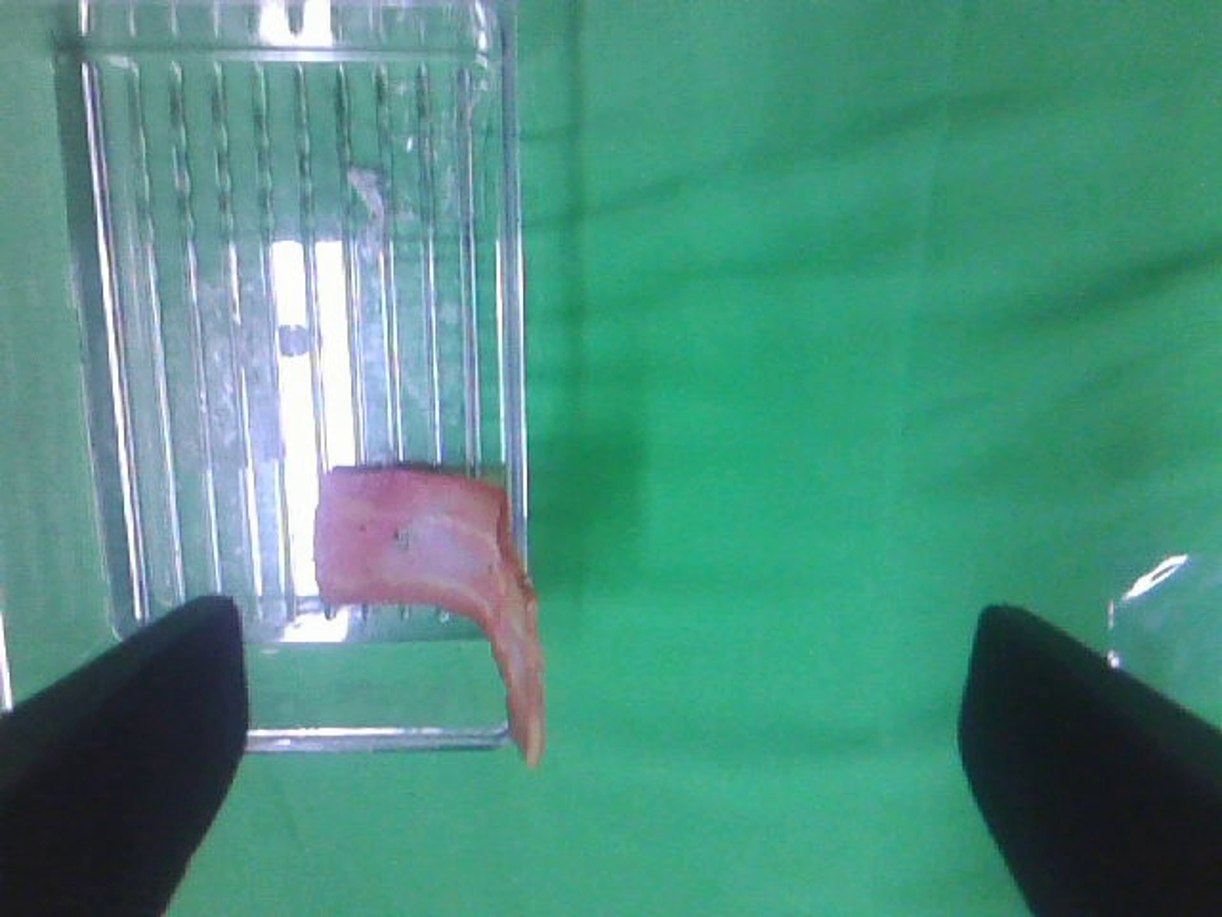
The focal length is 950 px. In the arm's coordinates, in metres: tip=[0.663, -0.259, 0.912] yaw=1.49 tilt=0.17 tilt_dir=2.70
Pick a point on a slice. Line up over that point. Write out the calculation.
Slice: pixel (405, 535)
Going straight down, the gripper lands at: (565, 420)
Gap right in the image ≈ -0.046 m
Gap up in the image ≈ -0.033 m
Image right, in the arm's axes = (cos(yaw), sin(yaw)) = (cos(1.49), sin(1.49)) = (0.081, 0.997)
Image up, in the arm's axes = (-sin(yaw), cos(yaw)) = (-0.997, 0.081)
Move = gap right × image right + gap up × image up = -0.046 × (0.081, 0.997) + (-0.033) × (-0.997, 0.081) = (0.029, -0.049) m
New position = tip + move = (0.663, -0.259) + (0.029, -0.049) = (0.692, -0.308) m
Length of the move = √(0.029² + (-0.049)²) = 0.057 m
Lined up already (within 0.02 m)? 0.057 ≥ 0.02, so no
